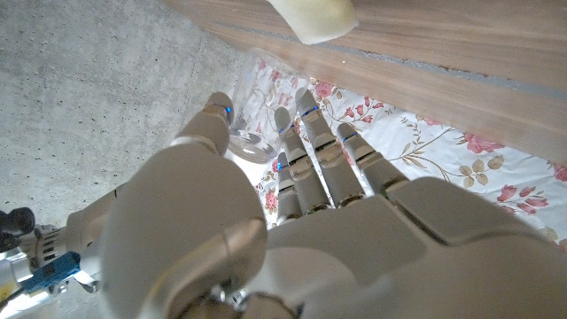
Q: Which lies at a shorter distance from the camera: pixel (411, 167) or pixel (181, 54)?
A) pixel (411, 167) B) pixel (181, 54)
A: A)
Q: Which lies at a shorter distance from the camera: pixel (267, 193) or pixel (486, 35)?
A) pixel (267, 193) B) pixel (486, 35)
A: B)
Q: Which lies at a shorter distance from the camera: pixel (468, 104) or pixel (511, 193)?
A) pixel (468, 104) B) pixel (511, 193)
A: A)
